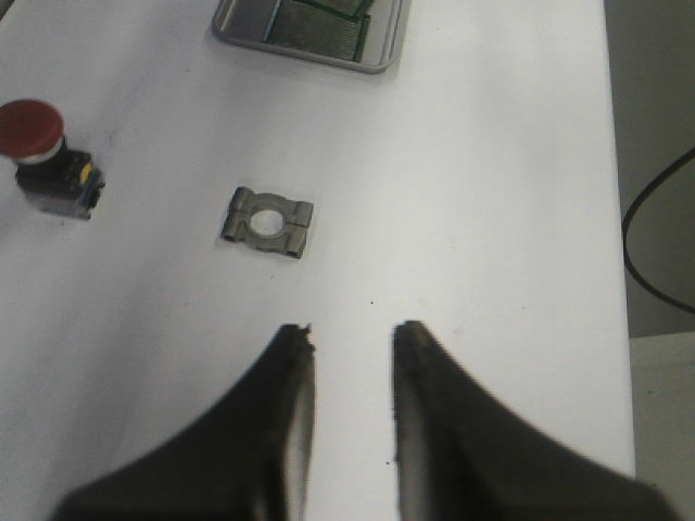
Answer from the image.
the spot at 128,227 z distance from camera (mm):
346
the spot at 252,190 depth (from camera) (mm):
367
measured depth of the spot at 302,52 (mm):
423
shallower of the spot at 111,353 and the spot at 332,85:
spot at 111,353
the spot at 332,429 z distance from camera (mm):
301
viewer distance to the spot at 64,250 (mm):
334
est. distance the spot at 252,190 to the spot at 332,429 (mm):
165
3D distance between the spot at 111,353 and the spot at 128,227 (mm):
82
